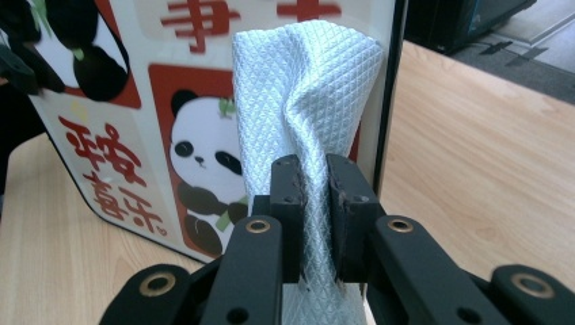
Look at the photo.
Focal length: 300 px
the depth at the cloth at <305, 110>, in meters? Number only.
0.093
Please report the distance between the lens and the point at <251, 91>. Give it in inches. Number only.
4.3
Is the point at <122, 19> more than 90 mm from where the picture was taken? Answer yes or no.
yes
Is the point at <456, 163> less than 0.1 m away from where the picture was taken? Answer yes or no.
no
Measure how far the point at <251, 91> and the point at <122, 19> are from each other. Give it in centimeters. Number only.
10.5
